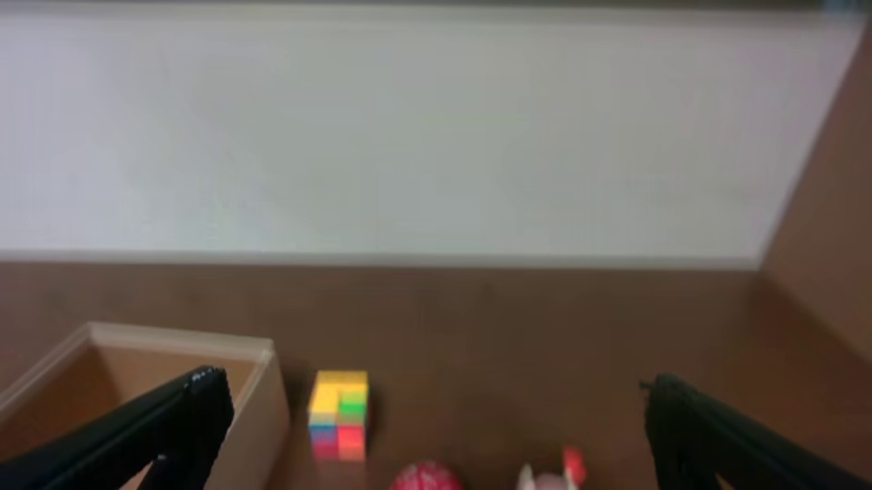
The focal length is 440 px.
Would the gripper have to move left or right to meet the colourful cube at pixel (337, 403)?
Left!
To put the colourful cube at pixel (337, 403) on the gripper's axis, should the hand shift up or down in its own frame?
Shift down.
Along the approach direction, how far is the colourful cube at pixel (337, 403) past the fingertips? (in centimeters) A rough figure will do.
23 centimeters or so.
